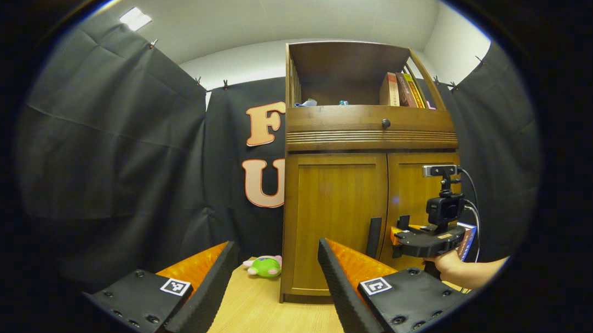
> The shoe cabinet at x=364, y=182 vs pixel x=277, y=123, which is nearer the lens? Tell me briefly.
That would be the shoe cabinet at x=364, y=182.
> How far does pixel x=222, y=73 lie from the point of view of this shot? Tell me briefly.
Around 1.941 m.
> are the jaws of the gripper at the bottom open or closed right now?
they're open, with a clear gap between them.
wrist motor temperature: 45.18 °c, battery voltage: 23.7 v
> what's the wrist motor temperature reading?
it's reading 45.18 °c.
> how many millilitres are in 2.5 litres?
there are 2500 millilitres in 2.5 litres.
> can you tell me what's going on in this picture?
it's a wide-angle view past a gripper's jaws of a wooden cabinet with some books on its top shelf, with dark curtains and big letters behind it and a hand holding another device on the right.
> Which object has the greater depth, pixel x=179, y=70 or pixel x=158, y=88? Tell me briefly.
It's pixel x=179, y=70.
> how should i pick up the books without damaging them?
grip one firmly around the middle of its spine and slide it out slowly so the others don't topple.
